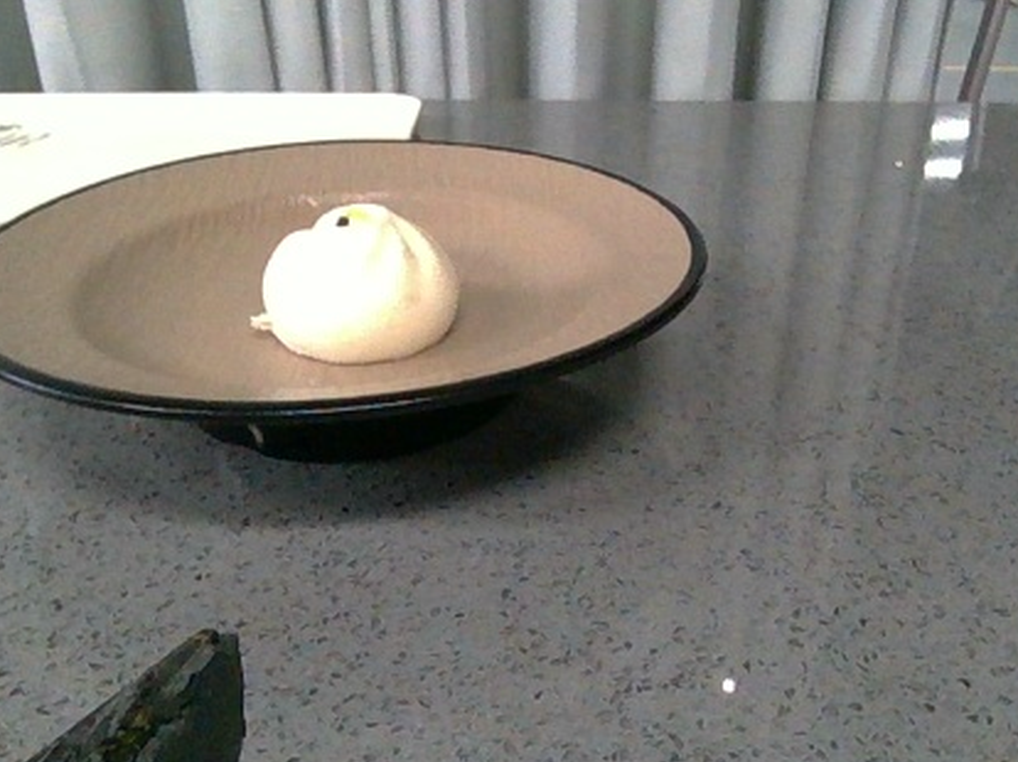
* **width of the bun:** 5.5 cm
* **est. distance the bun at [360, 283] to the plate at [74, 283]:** 9.9 cm
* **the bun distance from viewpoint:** 26.9 cm
